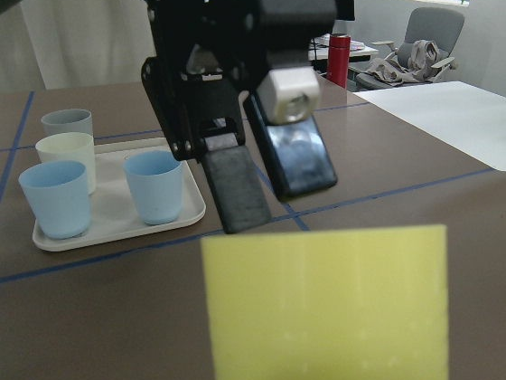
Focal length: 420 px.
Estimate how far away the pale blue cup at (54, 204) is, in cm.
54.5
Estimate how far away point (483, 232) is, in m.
0.58
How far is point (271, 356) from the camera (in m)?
0.10
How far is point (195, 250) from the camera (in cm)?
53.4
